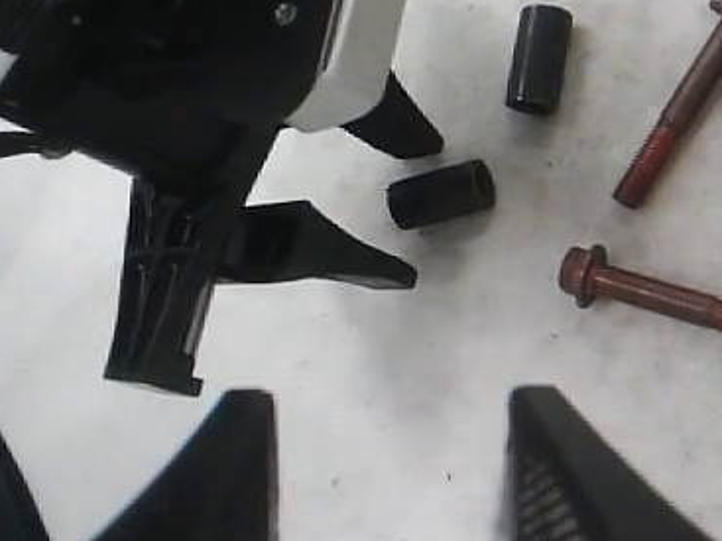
Find the true width of the short sleeve. Give it in m. Round it. Tell me briefly.
=> About 0.02m.
how big is the short sleeve lengthwise
Give it in m. Round it. Answer in a sentence.
=> It's about 0.04m long.
Estimate how far from the lens the short sleeve is. Give it in m. Round it. Answer in a sentence.
=> It's about 0.32m away.
